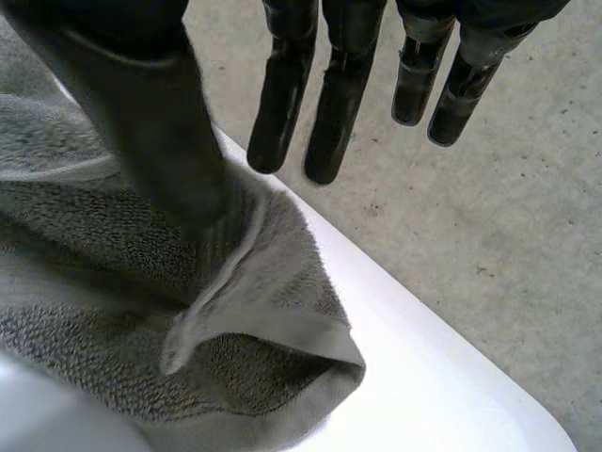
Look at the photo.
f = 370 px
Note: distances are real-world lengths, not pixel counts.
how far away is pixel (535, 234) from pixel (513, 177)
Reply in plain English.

9.7cm

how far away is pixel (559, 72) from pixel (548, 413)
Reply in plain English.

52.8cm

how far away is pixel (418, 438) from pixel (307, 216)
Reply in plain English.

39.9cm

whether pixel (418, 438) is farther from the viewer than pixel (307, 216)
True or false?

False

